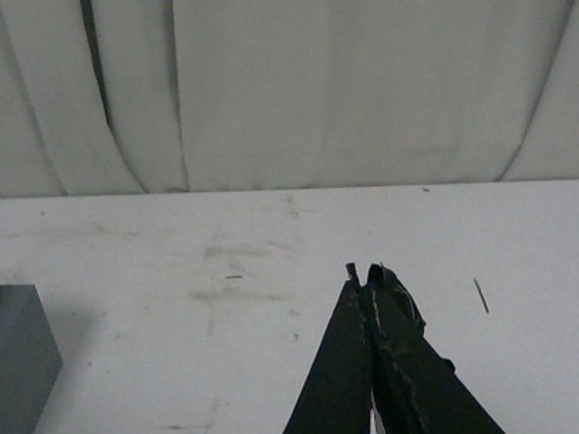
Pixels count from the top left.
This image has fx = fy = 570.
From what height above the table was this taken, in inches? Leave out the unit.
13.5

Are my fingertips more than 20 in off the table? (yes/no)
no

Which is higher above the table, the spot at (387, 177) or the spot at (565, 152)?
spot at (565, 152)

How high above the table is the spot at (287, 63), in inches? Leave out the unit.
6.2

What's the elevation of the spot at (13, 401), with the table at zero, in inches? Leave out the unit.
1.5

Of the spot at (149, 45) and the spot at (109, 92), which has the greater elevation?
spot at (149, 45)

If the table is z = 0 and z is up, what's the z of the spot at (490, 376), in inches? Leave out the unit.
0.0

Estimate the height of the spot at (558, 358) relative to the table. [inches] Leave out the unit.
0.0

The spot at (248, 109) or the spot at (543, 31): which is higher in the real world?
spot at (543, 31)

